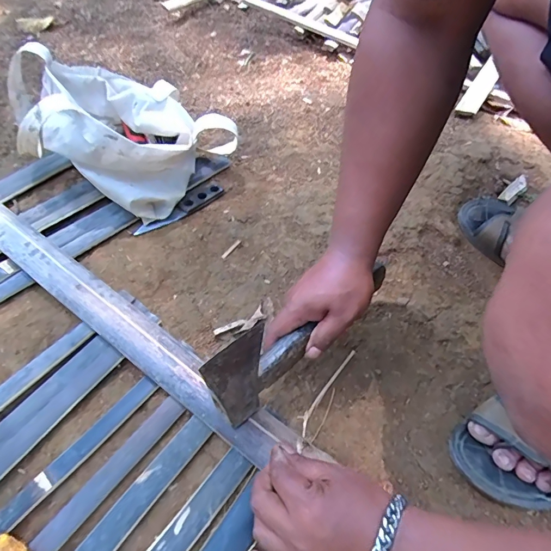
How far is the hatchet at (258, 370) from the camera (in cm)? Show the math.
Opposite edges: (219, 407), (378, 262)
Actual size: about 21.9 cm
Size in pixels = sqrt((378 - 219)^2 + (407 - 262)^2) = 215 px
Focal length: about 410 px
Depth = focal length * actual size / size in pixels = 410 * 21.9 / 215 = 41.8 cm
